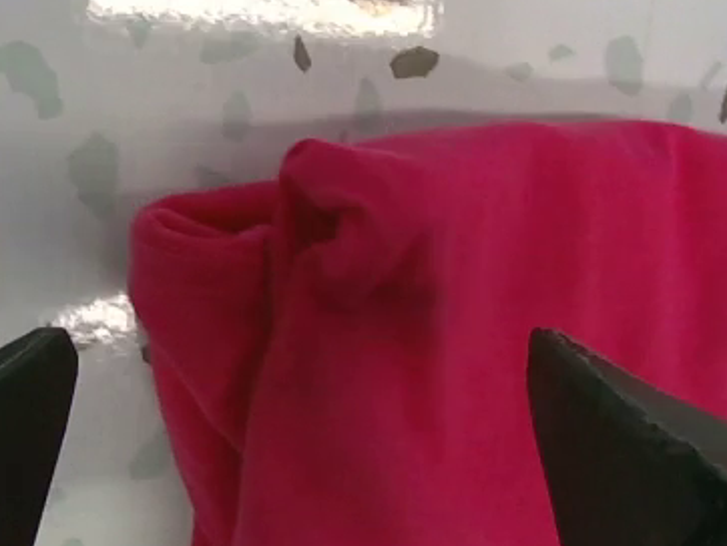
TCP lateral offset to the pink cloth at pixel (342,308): 0.9 cm right
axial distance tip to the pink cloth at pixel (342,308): 1.2 cm
